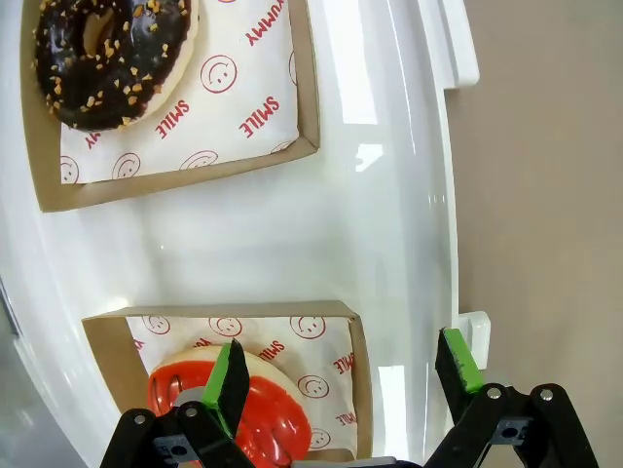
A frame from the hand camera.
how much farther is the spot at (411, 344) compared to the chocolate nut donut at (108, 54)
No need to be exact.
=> ~0.06 metres
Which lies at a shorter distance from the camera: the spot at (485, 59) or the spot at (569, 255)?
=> the spot at (485, 59)
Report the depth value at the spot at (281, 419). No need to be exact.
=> ~0.16 metres
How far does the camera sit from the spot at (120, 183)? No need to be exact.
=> ~0.15 metres
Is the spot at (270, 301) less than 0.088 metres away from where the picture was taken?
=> no
